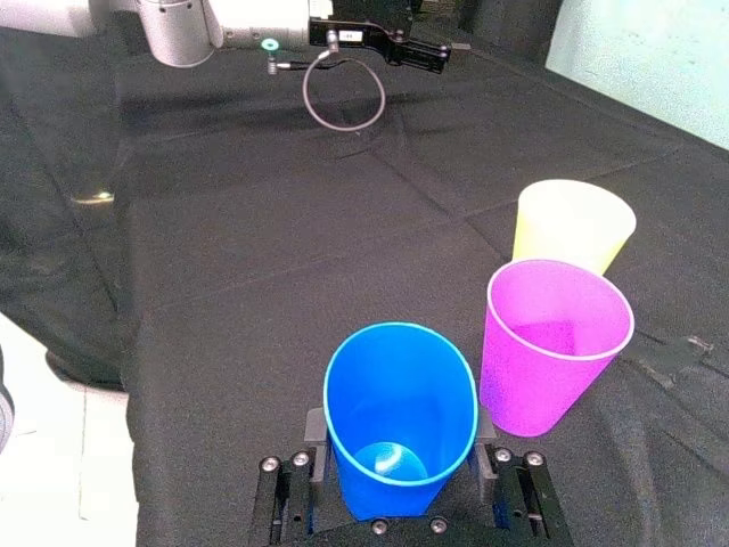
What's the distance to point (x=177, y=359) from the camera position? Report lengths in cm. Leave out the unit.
27.9

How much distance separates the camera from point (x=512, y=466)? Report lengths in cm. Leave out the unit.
15.0

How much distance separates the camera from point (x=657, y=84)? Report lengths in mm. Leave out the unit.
802

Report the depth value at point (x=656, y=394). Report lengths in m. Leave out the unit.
0.262

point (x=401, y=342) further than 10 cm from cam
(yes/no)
yes

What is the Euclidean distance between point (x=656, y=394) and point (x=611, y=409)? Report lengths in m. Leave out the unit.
0.032

